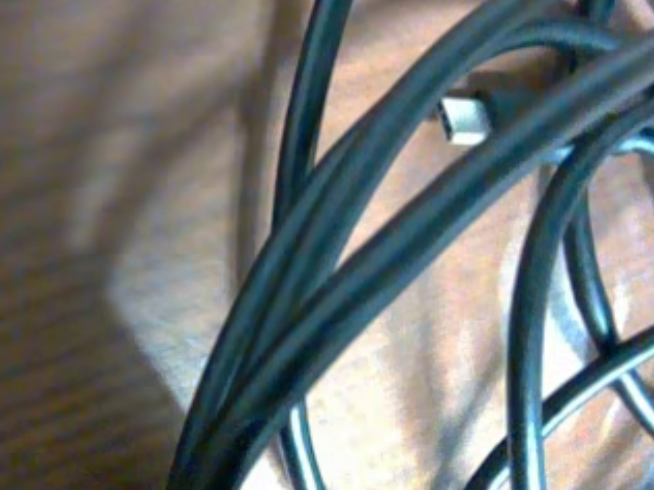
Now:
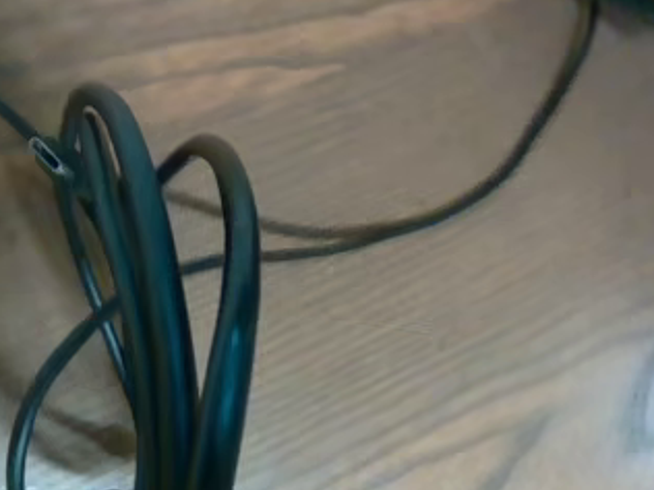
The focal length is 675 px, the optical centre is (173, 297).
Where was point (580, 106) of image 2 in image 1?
out of view
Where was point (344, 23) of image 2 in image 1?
out of view
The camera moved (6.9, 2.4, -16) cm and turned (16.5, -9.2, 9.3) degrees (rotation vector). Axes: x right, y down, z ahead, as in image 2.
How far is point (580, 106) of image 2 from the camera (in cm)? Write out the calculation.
In image 1: out of view, so can't triangulate
Depth ≈ 33.2 cm
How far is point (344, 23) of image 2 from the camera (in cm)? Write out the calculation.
In image 1: out of view, so can't triangulate
Depth ≈ 29.8 cm
